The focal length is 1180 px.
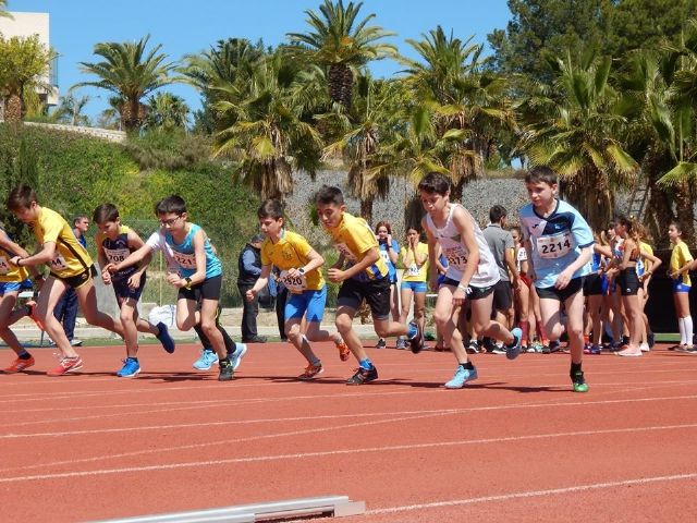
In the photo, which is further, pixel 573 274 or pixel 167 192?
pixel 167 192

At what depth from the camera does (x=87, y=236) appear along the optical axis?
120 feet

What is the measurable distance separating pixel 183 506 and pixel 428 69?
137 feet

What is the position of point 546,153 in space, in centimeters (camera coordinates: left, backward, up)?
(-584, -3481, 320)

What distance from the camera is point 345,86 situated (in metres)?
49.8

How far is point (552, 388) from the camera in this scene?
35.8 ft

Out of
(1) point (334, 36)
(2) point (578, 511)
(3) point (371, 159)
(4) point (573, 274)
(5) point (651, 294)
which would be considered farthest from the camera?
(1) point (334, 36)

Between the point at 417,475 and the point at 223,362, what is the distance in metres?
6.07

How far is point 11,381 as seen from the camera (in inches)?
499

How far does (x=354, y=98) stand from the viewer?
148 ft

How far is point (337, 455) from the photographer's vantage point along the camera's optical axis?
712 centimetres

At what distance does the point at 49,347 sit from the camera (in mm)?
20078

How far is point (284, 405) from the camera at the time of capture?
9.71 m

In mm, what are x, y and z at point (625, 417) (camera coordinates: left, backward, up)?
(-2058, -8750, -1160)

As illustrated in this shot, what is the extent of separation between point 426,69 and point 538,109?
10750mm

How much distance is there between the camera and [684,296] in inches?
705

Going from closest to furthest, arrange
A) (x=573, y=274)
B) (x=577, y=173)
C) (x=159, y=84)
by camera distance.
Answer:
(x=573, y=274), (x=577, y=173), (x=159, y=84)

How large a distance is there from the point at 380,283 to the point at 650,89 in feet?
79.4

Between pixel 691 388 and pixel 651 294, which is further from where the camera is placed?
pixel 651 294

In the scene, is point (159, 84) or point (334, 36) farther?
point (159, 84)

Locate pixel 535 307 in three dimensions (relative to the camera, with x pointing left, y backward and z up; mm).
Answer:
(-2922, -18438, -724)

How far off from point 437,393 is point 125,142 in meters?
43.3

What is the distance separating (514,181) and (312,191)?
28.8 feet
